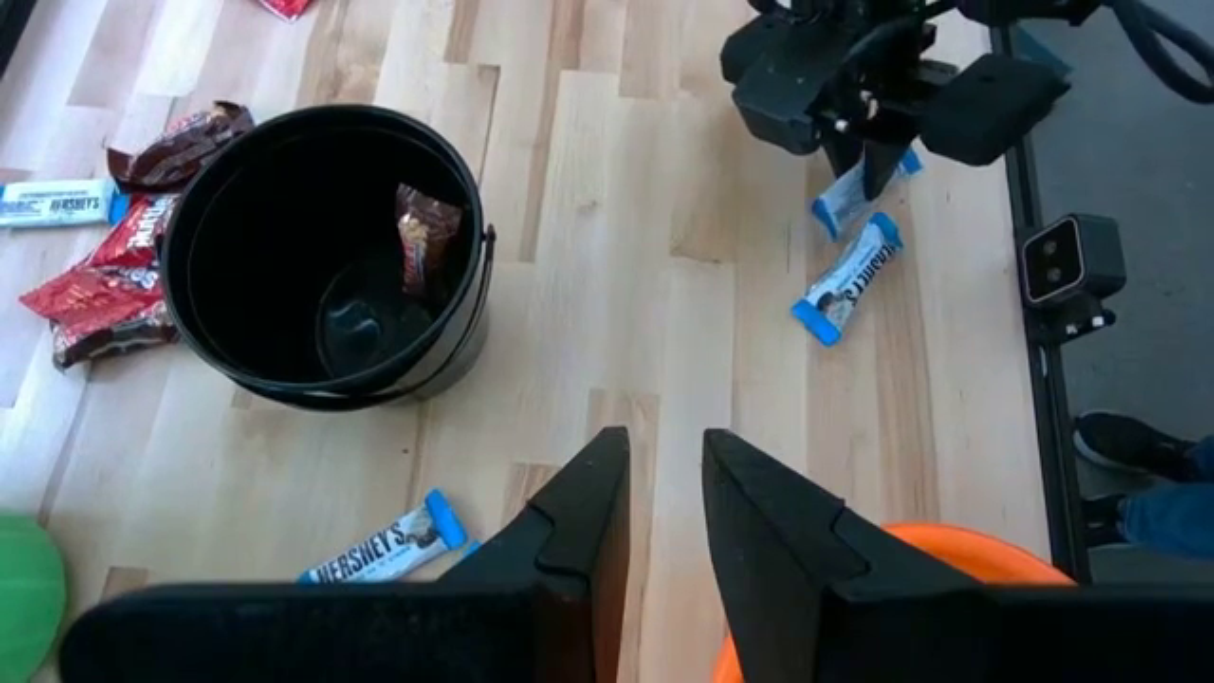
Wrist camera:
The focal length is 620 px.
[request] i wonder if the black cup is wider than 6 centimetres
True or false?
[reply] True.
[request] Depth to the brown candy, please.
[reply] 33.4 centimetres.
[request] How far is it from the brown candy at (427, 217) over to the black cup at (325, 247)?
[reply] 9.0 centimetres.
